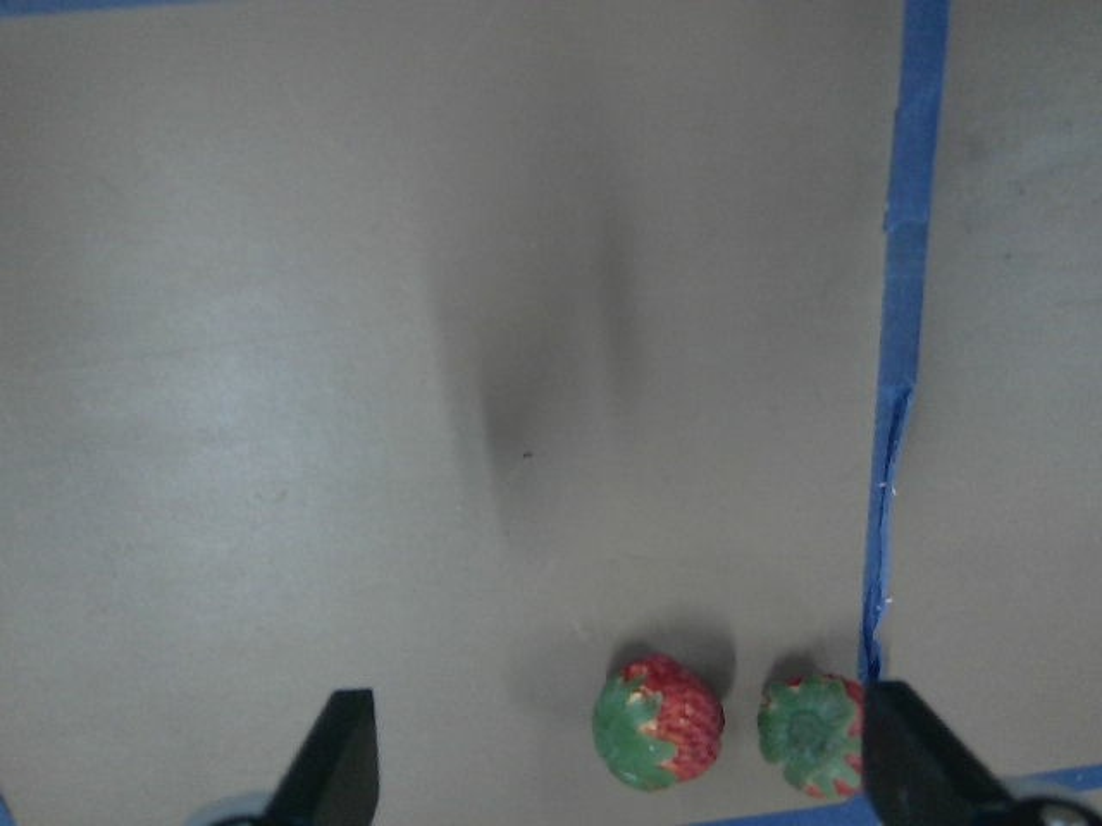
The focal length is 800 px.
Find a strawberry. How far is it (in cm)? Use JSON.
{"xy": [656, 715], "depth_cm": 19.2}
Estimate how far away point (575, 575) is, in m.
0.205
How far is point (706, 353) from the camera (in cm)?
18.8
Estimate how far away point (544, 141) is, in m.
0.170
